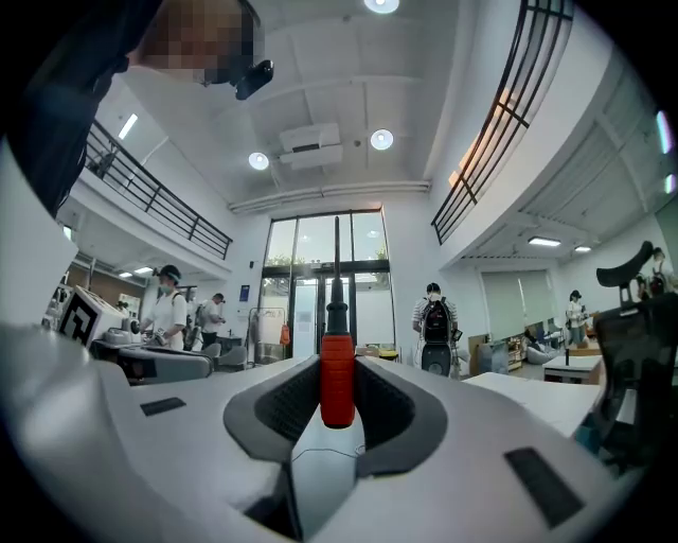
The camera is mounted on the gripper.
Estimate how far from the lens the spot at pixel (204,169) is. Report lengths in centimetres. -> 326.7 cm
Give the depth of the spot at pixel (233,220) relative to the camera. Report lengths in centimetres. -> 447.2 cm
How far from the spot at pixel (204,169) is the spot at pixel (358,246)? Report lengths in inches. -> 196.6 in
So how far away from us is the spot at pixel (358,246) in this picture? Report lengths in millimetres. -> 4120 mm
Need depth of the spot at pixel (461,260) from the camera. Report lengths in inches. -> 130.4 in
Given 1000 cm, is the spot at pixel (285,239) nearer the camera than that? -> yes
